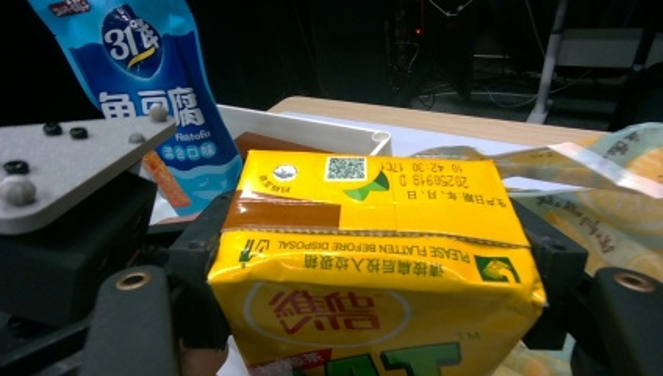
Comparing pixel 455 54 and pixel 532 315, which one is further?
pixel 455 54

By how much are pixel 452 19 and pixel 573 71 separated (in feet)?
2.077

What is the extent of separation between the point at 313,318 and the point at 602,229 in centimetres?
19.7

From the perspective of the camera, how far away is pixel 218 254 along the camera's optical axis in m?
0.067

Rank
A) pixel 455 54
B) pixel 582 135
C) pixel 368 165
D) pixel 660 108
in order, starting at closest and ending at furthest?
1. pixel 368 165
2. pixel 582 135
3. pixel 660 108
4. pixel 455 54

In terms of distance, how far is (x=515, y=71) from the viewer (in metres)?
1.883

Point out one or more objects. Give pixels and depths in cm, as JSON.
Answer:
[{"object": "carton", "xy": [368, 227], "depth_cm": 7.0}]

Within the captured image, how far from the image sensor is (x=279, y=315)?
7.0cm

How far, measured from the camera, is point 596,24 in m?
1.337

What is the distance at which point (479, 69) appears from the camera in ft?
6.700

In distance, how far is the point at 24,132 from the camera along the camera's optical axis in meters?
0.092

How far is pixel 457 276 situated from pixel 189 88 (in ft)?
0.973

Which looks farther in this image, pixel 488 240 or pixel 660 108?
pixel 660 108

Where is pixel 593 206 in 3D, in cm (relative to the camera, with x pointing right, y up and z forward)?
(14.9, -1.1, 19.2)

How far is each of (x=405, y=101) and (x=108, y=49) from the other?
1671 mm

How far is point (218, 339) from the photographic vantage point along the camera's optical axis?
0.251 feet

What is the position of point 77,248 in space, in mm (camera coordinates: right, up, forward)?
(-61, -15, 81)

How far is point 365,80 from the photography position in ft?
5.302
